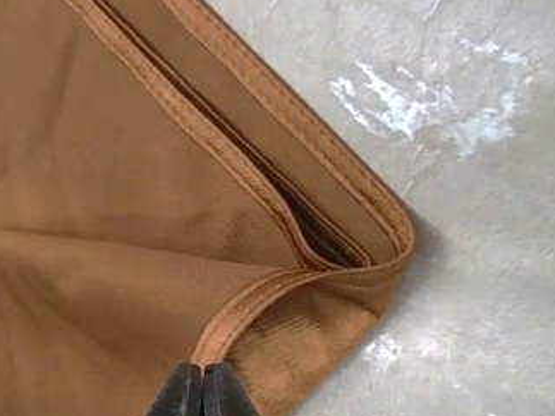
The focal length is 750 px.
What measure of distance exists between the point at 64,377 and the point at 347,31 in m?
0.167

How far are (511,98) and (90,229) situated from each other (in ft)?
0.468

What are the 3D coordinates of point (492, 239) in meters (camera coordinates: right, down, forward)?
(0.048, 0.008, 0.176)

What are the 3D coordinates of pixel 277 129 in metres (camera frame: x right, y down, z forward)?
(-0.001, -0.020, 0.201)

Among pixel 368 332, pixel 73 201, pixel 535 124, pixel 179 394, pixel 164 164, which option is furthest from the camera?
pixel 73 201

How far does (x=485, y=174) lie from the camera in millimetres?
174

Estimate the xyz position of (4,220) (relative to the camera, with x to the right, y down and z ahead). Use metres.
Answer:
(-0.104, 0.005, 0.278)

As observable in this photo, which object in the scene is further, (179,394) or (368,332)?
(368,332)

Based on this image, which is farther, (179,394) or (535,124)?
(535,124)

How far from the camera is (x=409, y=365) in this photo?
0.193 metres

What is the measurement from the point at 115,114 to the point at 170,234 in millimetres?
41

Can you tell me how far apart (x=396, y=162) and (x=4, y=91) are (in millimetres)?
152

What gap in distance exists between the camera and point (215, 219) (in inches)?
8.53

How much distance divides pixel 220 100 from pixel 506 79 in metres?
0.077

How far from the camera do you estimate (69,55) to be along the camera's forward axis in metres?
0.240

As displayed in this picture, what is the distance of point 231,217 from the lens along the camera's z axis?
214mm

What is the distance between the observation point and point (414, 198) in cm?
18.4

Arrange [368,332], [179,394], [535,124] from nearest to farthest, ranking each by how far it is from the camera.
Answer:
[179,394]
[535,124]
[368,332]

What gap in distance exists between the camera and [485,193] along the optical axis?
17.5 centimetres

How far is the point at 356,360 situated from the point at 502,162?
0.216 ft

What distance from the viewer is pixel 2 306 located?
284mm

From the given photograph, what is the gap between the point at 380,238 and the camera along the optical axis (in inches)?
7.46

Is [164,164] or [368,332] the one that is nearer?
[368,332]
